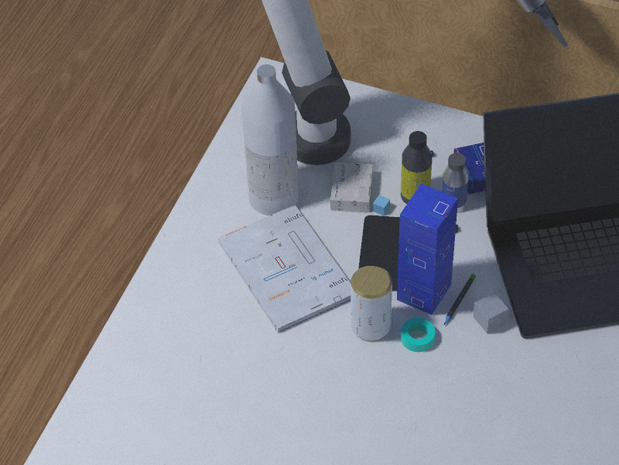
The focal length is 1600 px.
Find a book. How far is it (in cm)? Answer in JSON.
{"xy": [286, 268], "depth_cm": 269.8}
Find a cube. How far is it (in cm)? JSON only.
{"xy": [490, 312], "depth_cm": 259.8}
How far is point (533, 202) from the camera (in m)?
2.738
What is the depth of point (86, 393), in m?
2.564
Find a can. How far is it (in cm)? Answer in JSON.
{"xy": [371, 302], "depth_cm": 253.2}
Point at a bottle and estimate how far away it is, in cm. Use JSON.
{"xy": [270, 144], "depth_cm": 264.7}
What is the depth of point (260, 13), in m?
4.475
